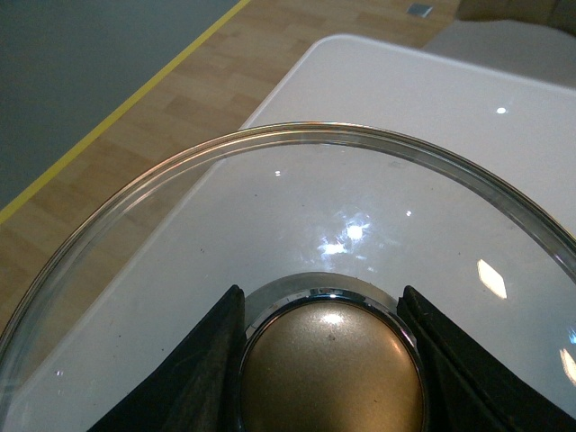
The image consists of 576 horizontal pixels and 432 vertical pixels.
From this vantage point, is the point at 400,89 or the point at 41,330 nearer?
the point at 41,330

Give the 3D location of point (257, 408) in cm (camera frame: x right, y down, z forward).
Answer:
(-0.6, 3.8, 7.4)

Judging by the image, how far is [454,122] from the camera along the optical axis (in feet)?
1.386

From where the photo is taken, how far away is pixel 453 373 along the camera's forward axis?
6.9cm

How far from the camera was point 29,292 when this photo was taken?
0.139 m

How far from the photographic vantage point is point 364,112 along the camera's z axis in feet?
1.442

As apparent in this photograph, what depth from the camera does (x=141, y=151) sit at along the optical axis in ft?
4.864

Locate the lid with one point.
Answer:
(297, 197)

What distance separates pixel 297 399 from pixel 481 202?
0.446ft

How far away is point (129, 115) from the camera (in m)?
1.605

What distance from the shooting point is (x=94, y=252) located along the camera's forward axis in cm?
15.5

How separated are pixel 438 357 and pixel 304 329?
1.13 inches

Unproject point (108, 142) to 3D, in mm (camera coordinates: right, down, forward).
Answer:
(-755, -333, 1506)

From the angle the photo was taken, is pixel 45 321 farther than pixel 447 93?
No

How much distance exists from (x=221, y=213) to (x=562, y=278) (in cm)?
16.7

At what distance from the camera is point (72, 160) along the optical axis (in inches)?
56.53

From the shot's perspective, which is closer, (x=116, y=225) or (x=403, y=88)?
(x=116, y=225)
